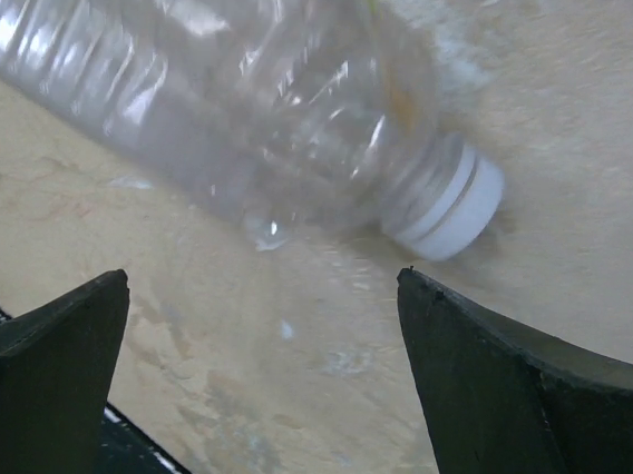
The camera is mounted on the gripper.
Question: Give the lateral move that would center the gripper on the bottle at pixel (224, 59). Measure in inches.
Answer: 0.6 in to the left.

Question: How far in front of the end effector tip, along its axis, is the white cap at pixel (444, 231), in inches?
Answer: 1.7 in.

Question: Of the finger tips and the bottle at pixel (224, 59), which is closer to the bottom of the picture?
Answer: The finger tips.

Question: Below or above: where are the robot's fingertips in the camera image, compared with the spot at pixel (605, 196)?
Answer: Below.

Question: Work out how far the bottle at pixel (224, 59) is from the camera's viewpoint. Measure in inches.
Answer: 8.0 in.

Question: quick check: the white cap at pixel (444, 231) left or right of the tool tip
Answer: Right.

